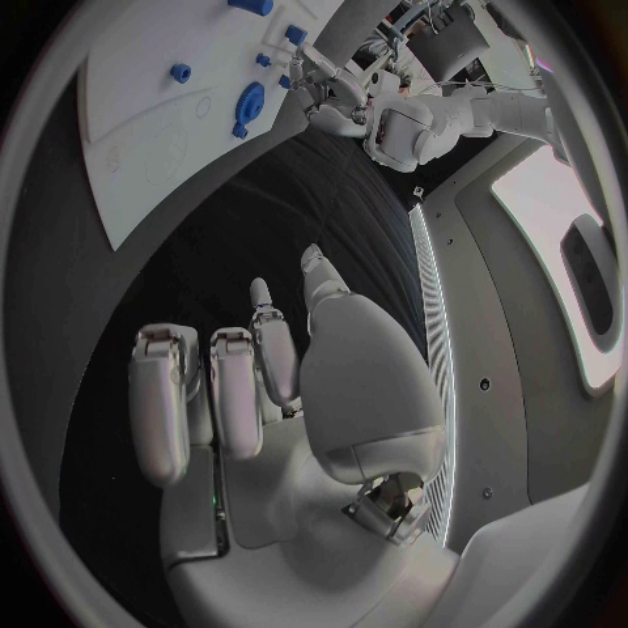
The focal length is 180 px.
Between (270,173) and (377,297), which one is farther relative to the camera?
(377,297)

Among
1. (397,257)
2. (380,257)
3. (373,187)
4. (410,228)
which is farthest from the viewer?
(410,228)

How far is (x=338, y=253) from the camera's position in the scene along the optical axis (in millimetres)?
902

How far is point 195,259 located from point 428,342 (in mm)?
1714

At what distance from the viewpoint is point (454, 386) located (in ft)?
3.21

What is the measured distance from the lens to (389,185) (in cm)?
257.2

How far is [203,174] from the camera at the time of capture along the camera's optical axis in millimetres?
230

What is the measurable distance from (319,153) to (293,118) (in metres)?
1.00

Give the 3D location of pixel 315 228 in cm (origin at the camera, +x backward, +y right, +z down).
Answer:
(-85.2, 3.5, -35.2)

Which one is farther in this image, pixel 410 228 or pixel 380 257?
pixel 410 228

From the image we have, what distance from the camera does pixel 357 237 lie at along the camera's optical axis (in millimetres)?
1097

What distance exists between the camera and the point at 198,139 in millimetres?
156

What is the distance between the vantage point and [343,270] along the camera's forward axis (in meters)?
0.88

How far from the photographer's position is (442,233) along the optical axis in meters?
1.84

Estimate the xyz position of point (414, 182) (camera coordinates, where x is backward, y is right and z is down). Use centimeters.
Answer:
(-247.5, 186.8, -188.9)

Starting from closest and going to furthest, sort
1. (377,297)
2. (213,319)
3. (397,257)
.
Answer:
1. (213,319)
2. (377,297)
3. (397,257)

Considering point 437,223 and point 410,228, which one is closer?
point 437,223

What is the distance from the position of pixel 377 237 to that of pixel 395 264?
0.27m

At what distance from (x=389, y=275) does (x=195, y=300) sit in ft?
4.06

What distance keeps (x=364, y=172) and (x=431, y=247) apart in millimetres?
1160

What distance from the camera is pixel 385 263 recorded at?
125.6 centimetres

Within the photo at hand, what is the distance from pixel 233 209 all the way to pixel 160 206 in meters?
0.46

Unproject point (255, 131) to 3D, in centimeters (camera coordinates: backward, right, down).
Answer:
(-28.1, -11.1, -30.6)
